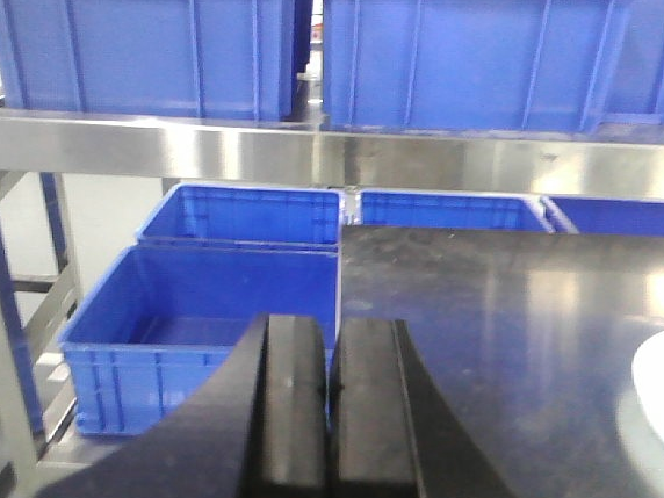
Operator: how much further back is the spot at (324, 283) compared to the spot at (611, 431)
Measure in centimetres.
Robot: 76.2
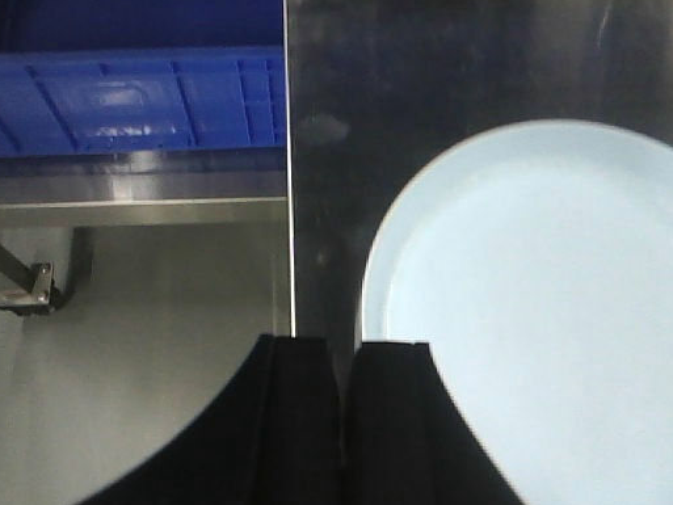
Operator: how much further back is the spot at (248, 156) compared to the spot at (209, 426)
Measure in centimetres.
Robot: 67.0
